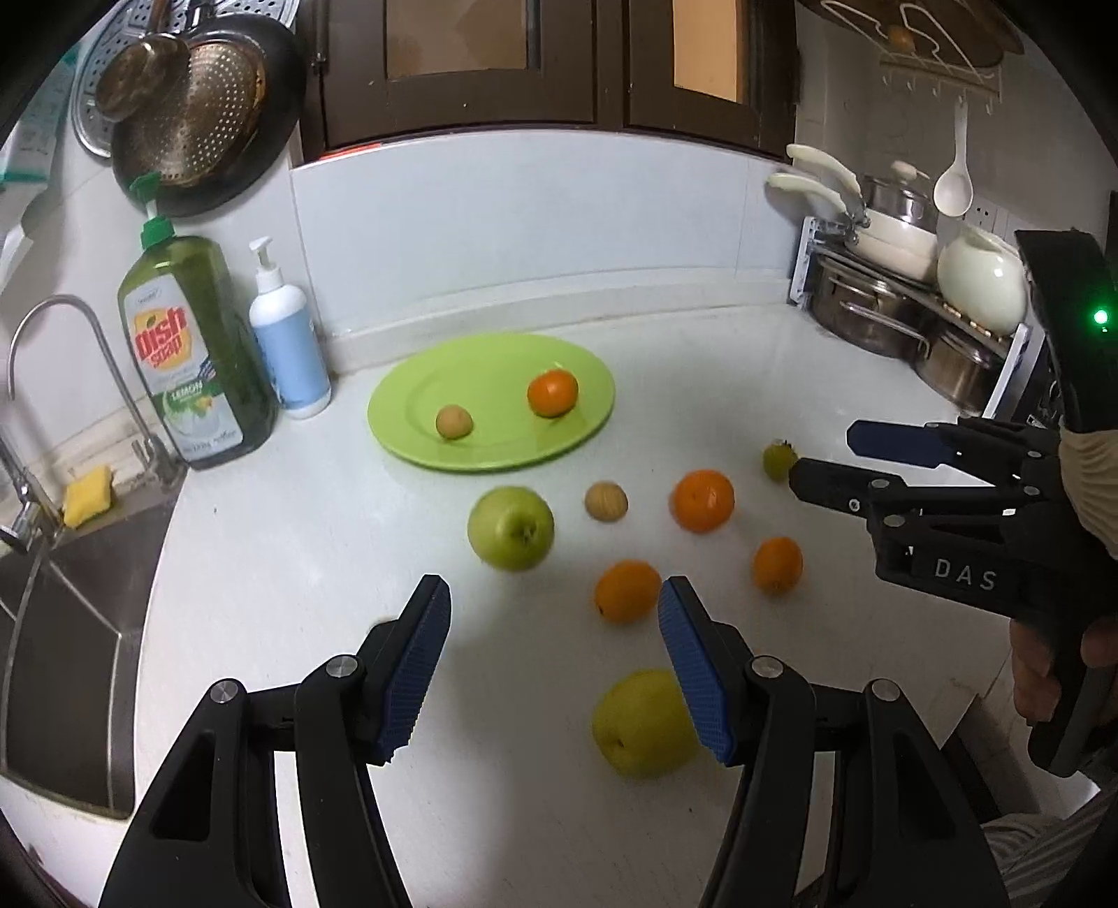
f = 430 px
After turning the printed photo 180 degrees, which side of the tall dark-green bottle located at (200,395) is the green apple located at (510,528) on, left or right?
Answer:
left
Which direction, right or left as seen in the image, should the green apple be nudged to get it farther from the tall dark-green bottle located at (200,395)?
Answer:
right
